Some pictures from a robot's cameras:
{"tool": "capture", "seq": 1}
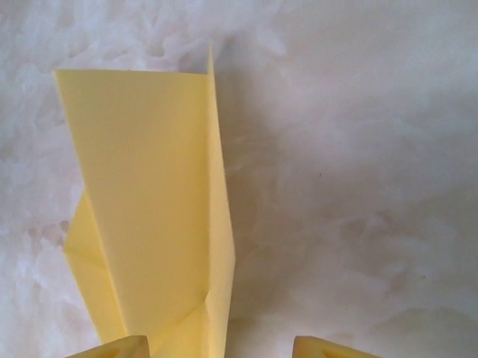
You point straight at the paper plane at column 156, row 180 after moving 0.024 m to the left and 0.028 m up.
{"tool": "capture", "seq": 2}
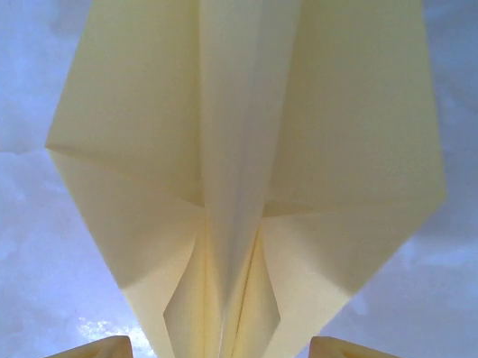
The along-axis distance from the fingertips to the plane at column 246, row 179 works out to 0.017 m.
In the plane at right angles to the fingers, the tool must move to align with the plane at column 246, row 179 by 0.006 m to the right and 0.042 m up.
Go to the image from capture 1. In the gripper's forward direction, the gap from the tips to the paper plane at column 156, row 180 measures 0.057 m.
